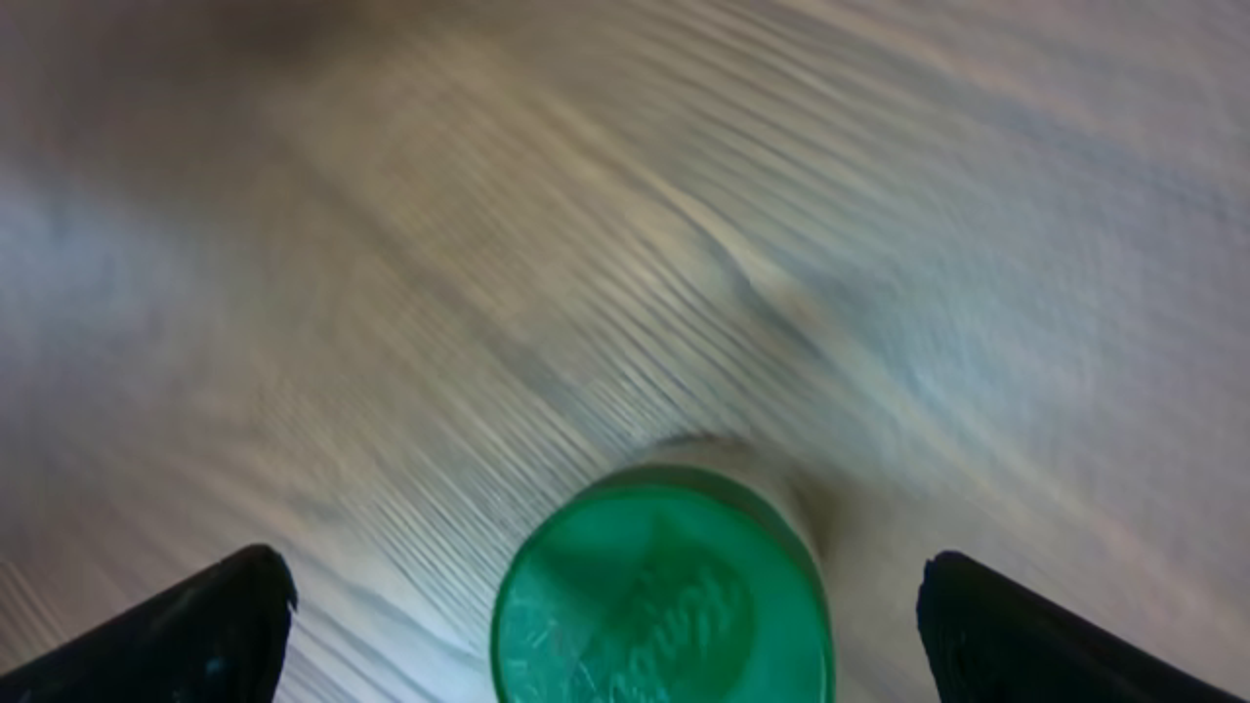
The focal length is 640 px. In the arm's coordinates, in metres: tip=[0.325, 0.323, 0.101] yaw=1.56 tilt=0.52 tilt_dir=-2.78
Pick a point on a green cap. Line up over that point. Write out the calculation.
Green cap: at (661, 608)
Spot straight below the gripper: (641, 546)
Offset right in the image ≈ 0.004 m
Offset up in the image ≈ -0.010 m
Image right, in the arm's axes = (cos(yaw), sin(yaw)) = (cos(1.56), sin(1.56)) = (0.011, 1.000)
Image up, in the arm's axes = (-sin(yaw), cos(yaw)) = (-1.000, 0.011)
Move = offset right × image right + offset up × image up = 0.004 × (0.011, 1.000) + (-0.010) × (-1.000, 0.011) = (0.010, 0.004) m
Goal = tip + move = (0.325, 0.323) + (0.010, 0.004) = (0.335, 0.327) m
Distance to move = √(0.010² + 0.004²) = 0.011 m
Lined up before the move (within 0.02 m)? 0.011 < 0.02, so yes
